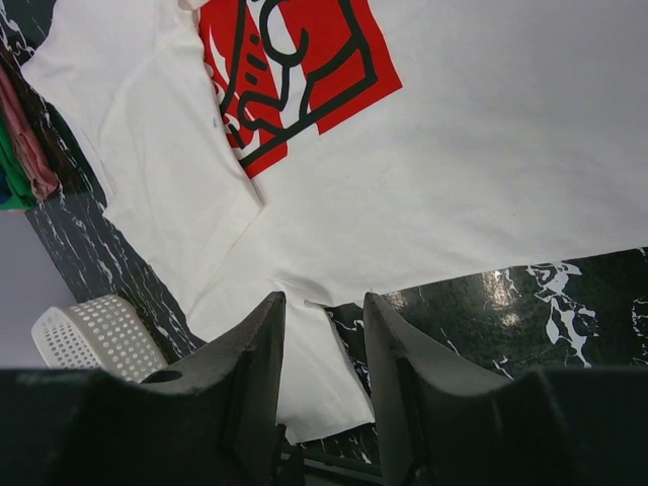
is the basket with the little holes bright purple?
no, it's white or off-white
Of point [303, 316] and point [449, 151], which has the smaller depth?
Point [449, 151]
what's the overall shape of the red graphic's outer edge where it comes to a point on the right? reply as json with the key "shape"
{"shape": "corner"}
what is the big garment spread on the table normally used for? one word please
wearing
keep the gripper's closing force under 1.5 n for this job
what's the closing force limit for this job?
under 1.5 n
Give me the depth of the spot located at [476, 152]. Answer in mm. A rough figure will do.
Roughly 210 mm
